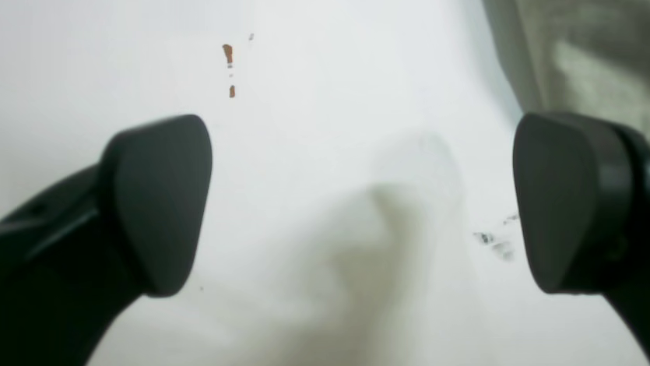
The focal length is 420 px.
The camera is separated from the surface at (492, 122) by 164 millimeters.
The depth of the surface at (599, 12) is 141 millimeters.
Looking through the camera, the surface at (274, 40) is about 189 millimeters away.
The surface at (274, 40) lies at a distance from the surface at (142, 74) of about 62 millimeters.
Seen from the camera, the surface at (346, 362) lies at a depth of 164 millimeters.
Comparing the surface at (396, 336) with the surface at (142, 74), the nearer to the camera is the surface at (396, 336).
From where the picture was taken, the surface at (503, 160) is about 160 millimeters away.
